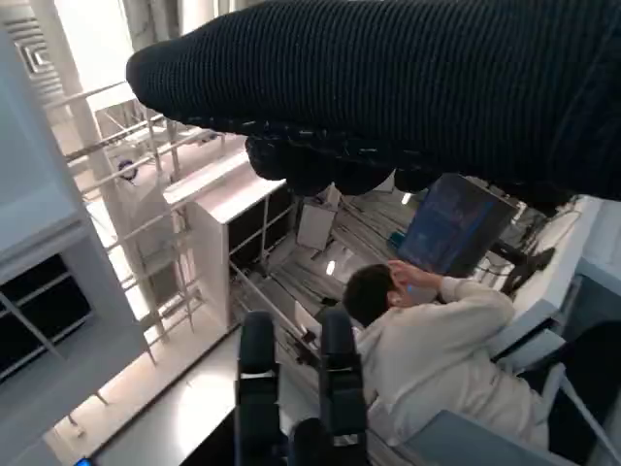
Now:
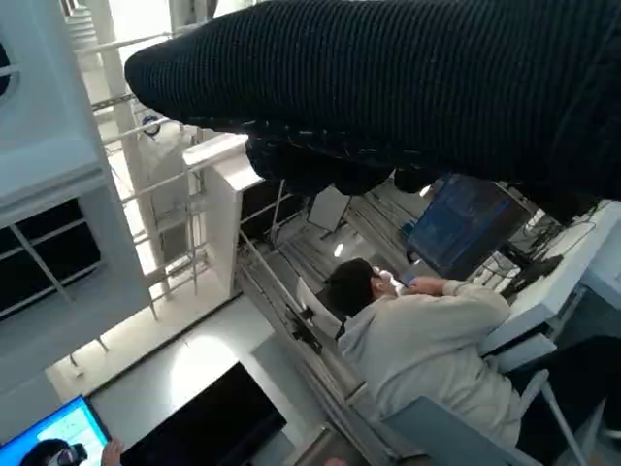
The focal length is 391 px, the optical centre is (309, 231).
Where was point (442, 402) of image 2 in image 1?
[463, 412]
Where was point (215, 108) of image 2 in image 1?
on the gripper
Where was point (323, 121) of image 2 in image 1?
on the gripper
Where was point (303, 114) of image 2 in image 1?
on the gripper
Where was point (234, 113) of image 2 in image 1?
on the gripper
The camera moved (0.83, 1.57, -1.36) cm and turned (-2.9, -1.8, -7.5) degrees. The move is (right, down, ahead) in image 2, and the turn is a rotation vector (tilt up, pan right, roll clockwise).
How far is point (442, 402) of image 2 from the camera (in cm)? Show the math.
Same point in image 1: (463, 412)
Lens distortion: small
Without the rotation = (463, 412) rotated by (2.9, 1.8, 7.5) degrees = (450, 409)
Disparity in x = 450 - 442 = 8 px, too small to triangulate
Depth by eye ≈ 106.3 cm
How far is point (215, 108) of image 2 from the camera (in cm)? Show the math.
Same point in image 1: it moves with the camera, so can't triangulate
Depth by eye ≈ 8.3 cm
